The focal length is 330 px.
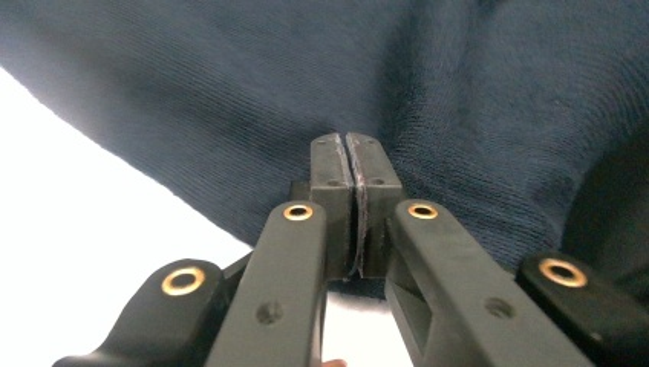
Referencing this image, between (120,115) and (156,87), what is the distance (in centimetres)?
1.9

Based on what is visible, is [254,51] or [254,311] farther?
[254,51]

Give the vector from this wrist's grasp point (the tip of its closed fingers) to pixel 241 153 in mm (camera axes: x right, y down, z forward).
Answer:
(-37, -7, 21)

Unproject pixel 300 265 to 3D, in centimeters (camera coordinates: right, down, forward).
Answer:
(-0.4, 1.5, 6.1)

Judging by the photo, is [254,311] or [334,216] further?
[334,216]

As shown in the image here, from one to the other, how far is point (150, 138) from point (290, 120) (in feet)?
0.19

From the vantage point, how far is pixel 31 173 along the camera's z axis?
137 millimetres

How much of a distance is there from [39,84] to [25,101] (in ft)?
0.06

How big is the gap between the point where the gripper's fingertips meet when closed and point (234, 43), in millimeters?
89

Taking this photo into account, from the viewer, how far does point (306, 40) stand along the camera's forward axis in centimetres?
16.2

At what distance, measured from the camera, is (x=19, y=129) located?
14.5 cm

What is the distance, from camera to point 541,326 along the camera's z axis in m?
0.05

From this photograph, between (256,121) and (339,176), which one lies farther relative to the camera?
(256,121)

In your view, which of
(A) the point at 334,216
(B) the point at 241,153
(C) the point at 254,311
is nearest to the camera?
(C) the point at 254,311

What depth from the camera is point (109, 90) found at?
0.447 ft

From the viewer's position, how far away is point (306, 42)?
16.2 centimetres

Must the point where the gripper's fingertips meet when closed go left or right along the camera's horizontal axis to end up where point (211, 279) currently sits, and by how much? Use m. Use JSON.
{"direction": "left", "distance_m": 0.025}

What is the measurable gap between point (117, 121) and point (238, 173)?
0.187 feet

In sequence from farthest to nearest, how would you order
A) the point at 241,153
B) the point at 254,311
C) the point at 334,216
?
1. the point at 241,153
2. the point at 334,216
3. the point at 254,311

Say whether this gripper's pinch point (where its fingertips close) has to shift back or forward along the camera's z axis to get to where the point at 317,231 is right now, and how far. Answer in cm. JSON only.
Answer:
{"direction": "back", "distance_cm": 3.7}

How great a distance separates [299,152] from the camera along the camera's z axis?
0.13 m

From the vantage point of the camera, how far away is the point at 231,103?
5.13 inches

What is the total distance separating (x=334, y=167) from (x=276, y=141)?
41mm

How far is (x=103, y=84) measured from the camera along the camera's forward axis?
13.6cm

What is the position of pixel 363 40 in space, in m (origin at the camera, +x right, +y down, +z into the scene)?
(0.019, -0.072, 0.165)

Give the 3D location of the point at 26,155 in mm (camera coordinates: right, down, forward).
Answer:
(-127, -12, 140)
